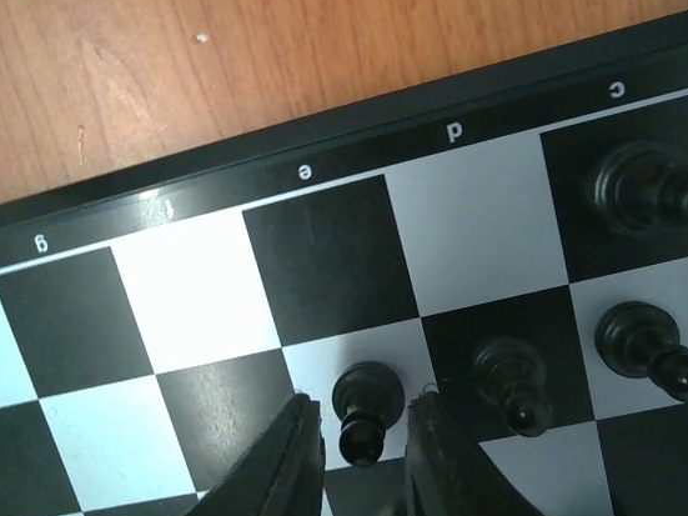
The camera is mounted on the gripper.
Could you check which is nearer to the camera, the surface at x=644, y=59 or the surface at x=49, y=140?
The surface at x=644, y=59.

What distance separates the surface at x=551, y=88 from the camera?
3.6 in.

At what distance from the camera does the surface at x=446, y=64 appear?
4.3 in.

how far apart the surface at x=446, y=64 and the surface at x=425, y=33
0.3 in.

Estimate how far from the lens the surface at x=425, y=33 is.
4.3 in.

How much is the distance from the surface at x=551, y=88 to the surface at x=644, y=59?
0.7 in.

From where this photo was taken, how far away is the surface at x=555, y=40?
4.2 in.

